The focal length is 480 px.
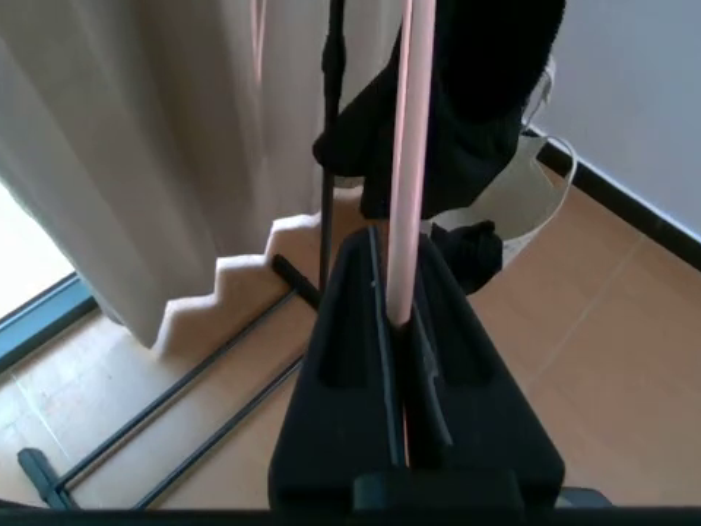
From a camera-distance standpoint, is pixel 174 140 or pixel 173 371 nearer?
pixel 174 140

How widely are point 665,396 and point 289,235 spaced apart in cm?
114.2

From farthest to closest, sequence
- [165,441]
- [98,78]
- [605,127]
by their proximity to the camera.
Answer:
1. [605,127]
2. [165,441]
3. [98,78]

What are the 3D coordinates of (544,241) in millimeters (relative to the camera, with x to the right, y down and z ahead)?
(630, -70, 1537)

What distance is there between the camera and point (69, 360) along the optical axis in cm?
121.7

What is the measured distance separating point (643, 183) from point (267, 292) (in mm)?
1247

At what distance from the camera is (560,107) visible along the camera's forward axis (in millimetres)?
1582

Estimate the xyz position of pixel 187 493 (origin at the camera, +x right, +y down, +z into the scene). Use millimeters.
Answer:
(-376, 533, 1089)

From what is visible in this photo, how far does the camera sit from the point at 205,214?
1.052m

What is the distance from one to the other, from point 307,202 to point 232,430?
1.999 feet

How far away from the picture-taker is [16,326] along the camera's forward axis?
3.941 feet

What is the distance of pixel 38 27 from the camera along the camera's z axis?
0.592 metres

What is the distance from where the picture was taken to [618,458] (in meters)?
1.163

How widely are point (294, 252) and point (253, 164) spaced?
0.435m

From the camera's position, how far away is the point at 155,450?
3.710 ft

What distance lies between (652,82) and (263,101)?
3.714ft

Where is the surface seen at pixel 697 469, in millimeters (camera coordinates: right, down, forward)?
(869, 518, 1169)

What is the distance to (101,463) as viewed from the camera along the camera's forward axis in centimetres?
110.3

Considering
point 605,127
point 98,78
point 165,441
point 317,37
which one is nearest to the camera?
point 98,78

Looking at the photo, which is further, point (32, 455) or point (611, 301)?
point (611, 301)

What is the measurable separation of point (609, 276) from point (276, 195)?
42.61 inches

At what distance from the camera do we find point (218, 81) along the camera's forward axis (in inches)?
32.62

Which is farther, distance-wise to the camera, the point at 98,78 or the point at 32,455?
the point at 32,455
